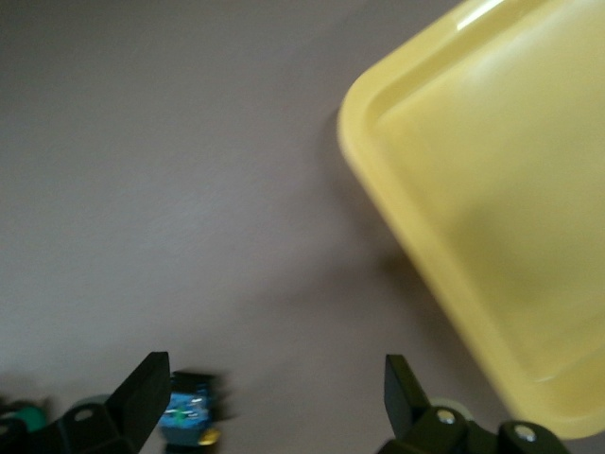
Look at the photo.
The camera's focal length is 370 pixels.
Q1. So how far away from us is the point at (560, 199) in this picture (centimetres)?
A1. Maybe 24.0 cm.

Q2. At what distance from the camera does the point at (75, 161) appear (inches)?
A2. 10.4 in from the camera.

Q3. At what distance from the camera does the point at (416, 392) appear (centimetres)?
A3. Roughly 11.8 cm.

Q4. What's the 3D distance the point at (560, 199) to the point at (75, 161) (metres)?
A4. Just about 0.338 m.

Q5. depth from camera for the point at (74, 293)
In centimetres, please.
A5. I'd estimate 27.6 cm.

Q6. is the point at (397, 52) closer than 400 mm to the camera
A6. Yep.

